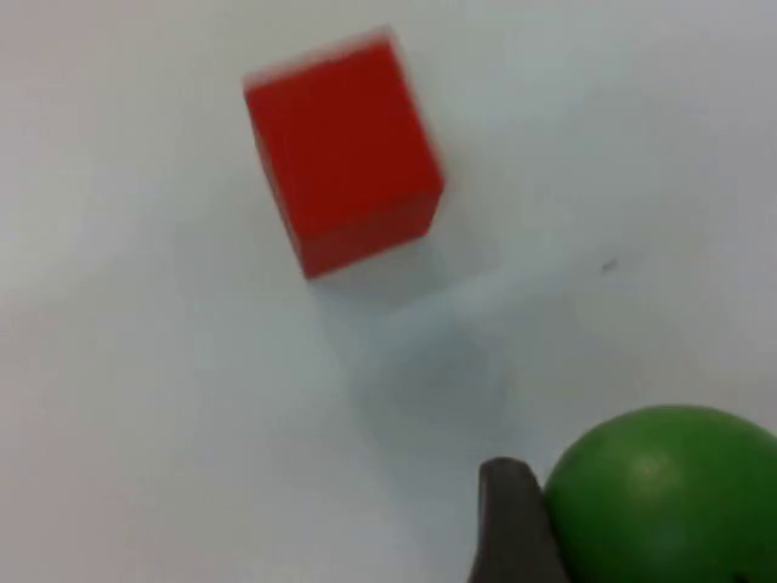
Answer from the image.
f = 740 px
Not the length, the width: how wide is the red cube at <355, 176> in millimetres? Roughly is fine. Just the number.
43

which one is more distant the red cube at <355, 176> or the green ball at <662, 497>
red cube

